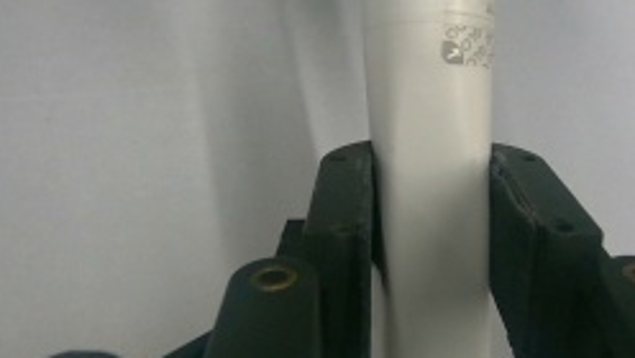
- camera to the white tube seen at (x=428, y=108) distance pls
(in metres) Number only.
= 0.079
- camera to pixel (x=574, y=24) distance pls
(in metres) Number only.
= 0.179
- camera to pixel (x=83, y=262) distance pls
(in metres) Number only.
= 0.131
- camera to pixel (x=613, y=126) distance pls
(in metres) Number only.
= 0.171
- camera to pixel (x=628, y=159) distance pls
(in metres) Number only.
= 0.169
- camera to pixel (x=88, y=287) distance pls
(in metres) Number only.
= 0.130
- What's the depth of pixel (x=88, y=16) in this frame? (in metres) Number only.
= 0.147
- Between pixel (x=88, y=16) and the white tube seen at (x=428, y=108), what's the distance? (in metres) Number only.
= 0.105
